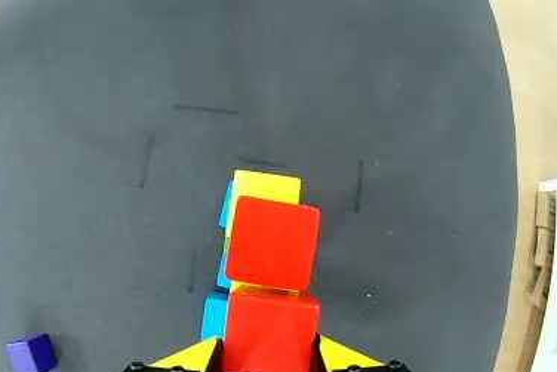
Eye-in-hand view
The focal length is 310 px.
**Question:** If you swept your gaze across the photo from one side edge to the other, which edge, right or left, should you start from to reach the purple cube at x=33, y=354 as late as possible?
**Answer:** right

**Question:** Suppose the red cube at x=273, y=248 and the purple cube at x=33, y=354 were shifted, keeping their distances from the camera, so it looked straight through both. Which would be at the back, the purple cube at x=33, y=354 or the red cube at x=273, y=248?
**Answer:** the purple cube

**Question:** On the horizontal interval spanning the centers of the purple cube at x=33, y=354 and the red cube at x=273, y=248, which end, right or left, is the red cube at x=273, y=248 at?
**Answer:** right

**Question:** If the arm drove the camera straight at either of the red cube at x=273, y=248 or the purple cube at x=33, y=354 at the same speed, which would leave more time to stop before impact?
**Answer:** the purple cube

